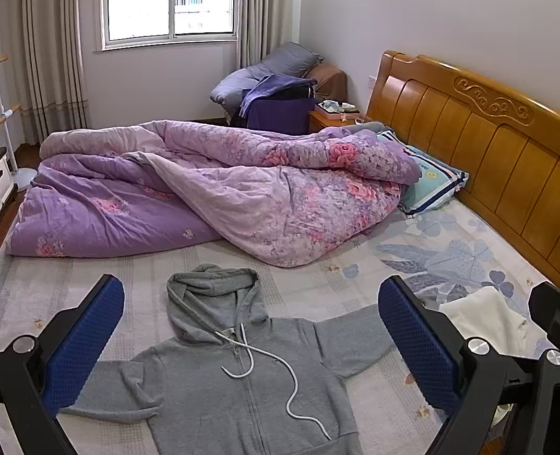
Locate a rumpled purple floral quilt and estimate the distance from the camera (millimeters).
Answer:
[199, 185], 1108 millimeters

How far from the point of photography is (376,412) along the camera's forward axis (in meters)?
0.677

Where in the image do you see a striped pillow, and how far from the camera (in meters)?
(433,181), 1.430 meters

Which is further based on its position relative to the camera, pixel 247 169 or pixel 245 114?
pixel 245 114

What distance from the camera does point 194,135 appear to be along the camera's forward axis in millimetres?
1462

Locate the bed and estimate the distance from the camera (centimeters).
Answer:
(356, 286), 103.7 centimeters

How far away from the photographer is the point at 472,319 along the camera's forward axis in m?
0.794

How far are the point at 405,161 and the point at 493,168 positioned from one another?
48.9cm

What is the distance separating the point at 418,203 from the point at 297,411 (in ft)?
3.483

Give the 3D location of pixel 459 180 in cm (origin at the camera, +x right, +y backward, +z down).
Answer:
(90.4, -142.6, -20.6)

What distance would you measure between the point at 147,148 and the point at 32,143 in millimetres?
2449

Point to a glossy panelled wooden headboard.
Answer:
[512,166]

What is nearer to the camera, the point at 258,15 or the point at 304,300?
the point at 304,300

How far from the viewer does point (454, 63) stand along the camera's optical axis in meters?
1.445

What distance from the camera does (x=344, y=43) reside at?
7.852 ft

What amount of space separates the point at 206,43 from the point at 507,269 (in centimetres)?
324.4

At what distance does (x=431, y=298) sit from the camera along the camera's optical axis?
0.999 metres

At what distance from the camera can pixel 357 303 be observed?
976mm

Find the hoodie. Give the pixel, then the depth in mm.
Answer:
(251, 394), 700 mm

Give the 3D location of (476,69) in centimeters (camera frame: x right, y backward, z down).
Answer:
(106.4, -131.4, -78.2)

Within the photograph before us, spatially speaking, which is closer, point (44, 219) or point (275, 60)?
point (44, 219)

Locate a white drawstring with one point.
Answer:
(292,390)

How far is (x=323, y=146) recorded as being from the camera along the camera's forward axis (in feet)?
4.158
